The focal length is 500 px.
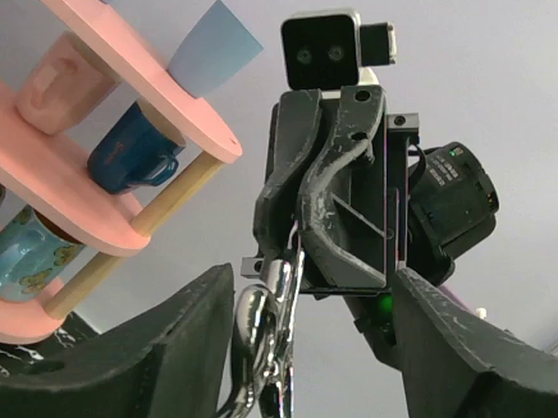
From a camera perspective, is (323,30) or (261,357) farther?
(323,30)

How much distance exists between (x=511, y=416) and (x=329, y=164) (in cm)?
13.3

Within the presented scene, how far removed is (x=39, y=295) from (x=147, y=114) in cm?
28.2

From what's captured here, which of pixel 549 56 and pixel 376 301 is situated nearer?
pixel 376 301

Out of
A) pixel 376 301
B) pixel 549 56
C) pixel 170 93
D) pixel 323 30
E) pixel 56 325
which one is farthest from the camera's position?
pixel 549 56

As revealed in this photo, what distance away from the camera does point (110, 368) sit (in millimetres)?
74

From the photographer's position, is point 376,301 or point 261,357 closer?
point 261,357

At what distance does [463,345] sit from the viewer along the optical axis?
85mm

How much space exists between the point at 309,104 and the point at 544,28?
2.073 ft

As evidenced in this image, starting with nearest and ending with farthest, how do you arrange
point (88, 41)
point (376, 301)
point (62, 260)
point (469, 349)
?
point (469, 349) → point (376, 301) → point (88, 41) → point (62, 260)

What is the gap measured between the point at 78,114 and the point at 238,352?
1.880 feet

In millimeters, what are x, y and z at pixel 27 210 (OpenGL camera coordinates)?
(-294, -2, -605)

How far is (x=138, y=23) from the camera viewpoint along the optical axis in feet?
2.390

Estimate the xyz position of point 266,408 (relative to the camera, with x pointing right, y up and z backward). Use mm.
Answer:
(-3, -54, -135)

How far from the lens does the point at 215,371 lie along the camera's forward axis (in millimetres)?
129

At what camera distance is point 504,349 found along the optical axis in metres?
0.082

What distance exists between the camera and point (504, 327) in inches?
32.77

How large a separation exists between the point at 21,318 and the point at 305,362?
1.451 ft

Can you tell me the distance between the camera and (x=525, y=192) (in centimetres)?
77.1

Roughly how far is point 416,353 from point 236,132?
67.0 cm

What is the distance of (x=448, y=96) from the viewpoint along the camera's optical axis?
73.9 cm

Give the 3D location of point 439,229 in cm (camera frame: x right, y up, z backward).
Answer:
(10.3, -1.3, -31.2)

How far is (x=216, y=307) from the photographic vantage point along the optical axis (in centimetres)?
13.0
